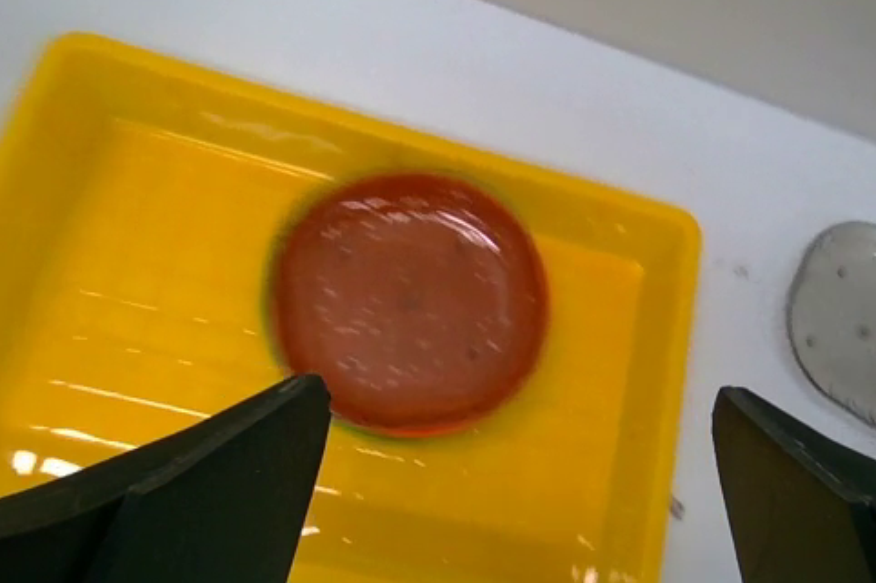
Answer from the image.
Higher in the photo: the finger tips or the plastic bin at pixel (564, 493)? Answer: the finger tips
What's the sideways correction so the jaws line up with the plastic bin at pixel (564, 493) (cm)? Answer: 1.6 to the right
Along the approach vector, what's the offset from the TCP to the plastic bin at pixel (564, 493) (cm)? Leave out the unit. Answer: 10.5
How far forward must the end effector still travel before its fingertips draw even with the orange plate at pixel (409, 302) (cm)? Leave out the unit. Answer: 17.0
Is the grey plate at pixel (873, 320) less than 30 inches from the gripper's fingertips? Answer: yes
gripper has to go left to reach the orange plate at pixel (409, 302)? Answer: yes
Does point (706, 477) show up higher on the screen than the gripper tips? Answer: no
